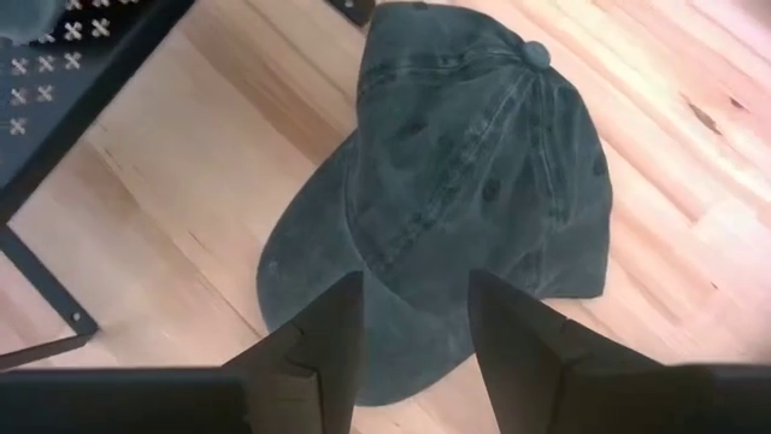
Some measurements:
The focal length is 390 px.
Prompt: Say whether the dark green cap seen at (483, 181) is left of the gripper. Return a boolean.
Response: False

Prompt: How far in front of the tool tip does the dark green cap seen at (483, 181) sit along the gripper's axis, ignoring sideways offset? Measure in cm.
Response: 8.9

